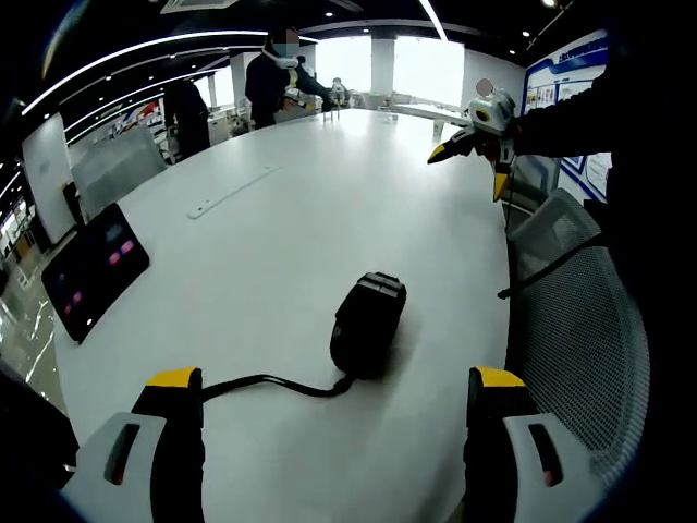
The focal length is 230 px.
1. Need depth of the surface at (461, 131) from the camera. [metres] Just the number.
0.345
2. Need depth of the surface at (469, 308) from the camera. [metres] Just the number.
0.266
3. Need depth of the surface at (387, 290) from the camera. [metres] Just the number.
0.172
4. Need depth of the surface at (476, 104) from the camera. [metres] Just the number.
0.258
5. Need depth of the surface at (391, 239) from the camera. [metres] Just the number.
0.364
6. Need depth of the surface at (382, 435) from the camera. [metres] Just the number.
0.167
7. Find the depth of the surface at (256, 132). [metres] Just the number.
1.066
